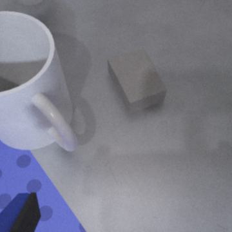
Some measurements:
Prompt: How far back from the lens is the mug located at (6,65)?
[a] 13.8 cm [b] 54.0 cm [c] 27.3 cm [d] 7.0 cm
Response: c

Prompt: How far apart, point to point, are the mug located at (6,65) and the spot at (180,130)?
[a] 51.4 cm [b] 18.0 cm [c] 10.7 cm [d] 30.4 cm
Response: b

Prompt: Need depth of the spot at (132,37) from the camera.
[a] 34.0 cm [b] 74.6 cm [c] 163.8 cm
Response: a

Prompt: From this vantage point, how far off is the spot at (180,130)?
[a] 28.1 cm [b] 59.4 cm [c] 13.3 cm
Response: a

